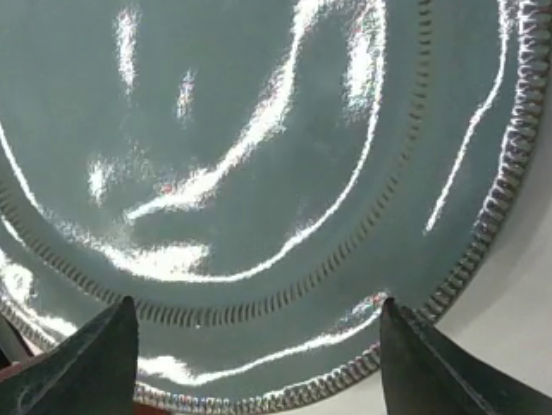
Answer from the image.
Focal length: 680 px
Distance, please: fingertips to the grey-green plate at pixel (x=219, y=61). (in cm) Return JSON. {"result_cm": 7.8}
